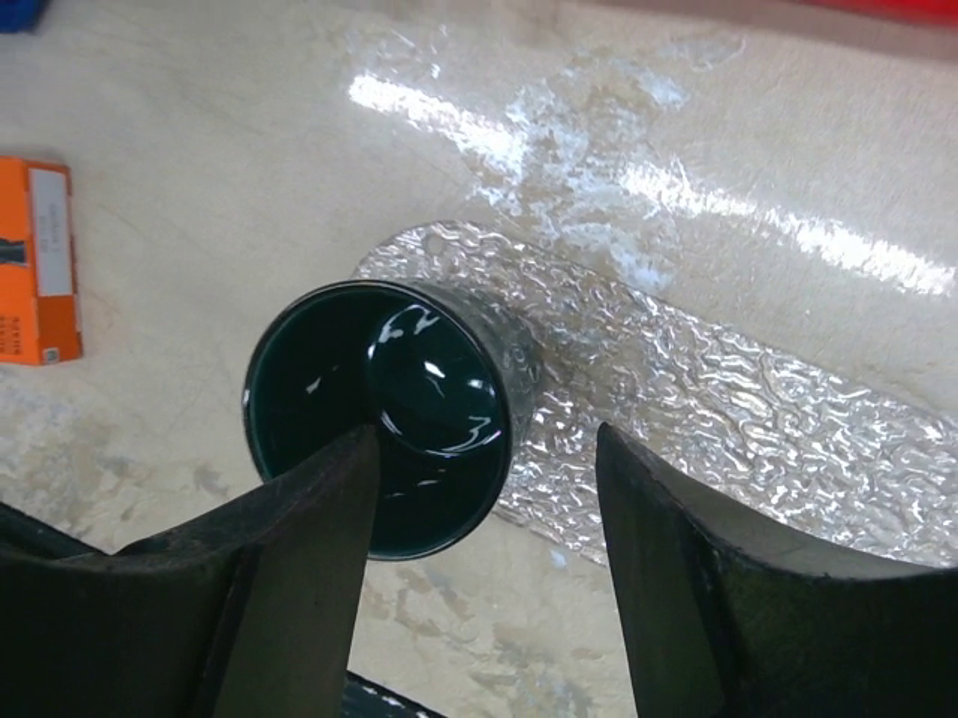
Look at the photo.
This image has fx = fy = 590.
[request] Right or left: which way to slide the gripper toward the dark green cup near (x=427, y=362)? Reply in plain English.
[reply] Left.
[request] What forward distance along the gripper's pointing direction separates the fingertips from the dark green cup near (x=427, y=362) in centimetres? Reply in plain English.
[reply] Roughly 7.8 centimeters ahead of the tips.
